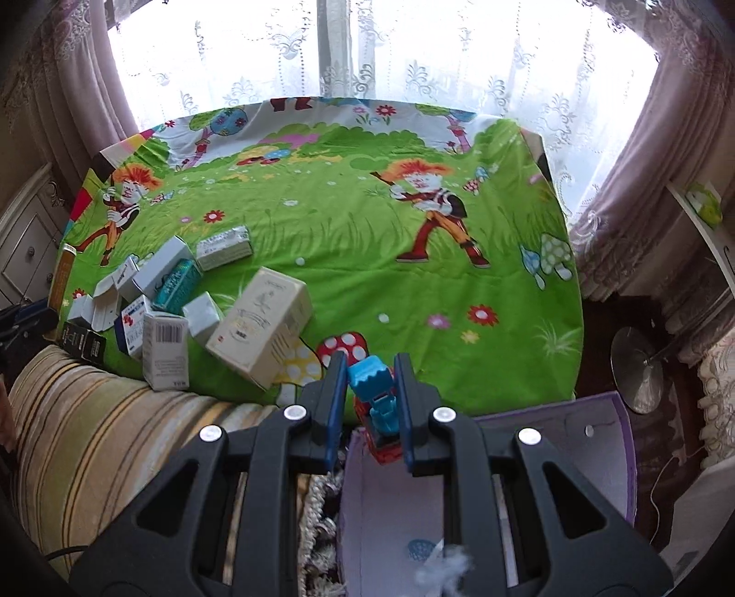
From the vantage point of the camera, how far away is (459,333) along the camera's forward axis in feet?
0.902

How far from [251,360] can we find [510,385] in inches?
9.23

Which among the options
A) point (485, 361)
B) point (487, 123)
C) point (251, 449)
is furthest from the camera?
point (487, 123)

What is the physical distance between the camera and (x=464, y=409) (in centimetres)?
22.7

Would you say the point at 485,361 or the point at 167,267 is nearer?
the point at 485,361

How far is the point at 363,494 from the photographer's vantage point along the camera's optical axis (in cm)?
20.2

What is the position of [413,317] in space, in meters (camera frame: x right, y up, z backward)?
(0.042, -0.032, -0.286)

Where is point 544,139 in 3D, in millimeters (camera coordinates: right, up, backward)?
(507, 430, -636)

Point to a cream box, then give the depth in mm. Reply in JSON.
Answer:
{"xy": [260, 322], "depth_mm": 222}

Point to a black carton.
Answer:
[83, 342]

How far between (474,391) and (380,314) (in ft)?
0.399

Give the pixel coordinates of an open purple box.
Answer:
(551, 427)

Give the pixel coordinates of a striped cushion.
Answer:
(92,436)

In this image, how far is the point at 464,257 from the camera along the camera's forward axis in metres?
0.336

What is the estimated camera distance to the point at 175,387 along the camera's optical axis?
0.205m

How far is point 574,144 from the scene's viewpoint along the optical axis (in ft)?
1.950

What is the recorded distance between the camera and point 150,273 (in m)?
0.263

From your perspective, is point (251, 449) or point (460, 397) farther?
point (460, 397)

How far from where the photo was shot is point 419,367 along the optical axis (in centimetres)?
25.2

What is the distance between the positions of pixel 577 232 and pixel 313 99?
94.7cm

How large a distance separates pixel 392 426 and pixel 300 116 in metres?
0.657
